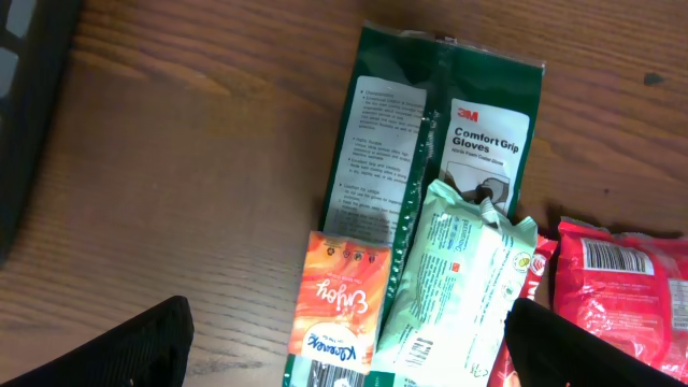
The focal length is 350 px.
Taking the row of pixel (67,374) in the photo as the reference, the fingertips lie above it.
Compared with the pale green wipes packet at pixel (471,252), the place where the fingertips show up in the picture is lower.
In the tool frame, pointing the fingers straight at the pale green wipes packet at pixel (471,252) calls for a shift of 0.08 metres right and 0.05 metres down.
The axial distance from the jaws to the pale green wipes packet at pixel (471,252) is 0.11 metres.
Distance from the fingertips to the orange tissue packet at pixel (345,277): 0.11 metres.
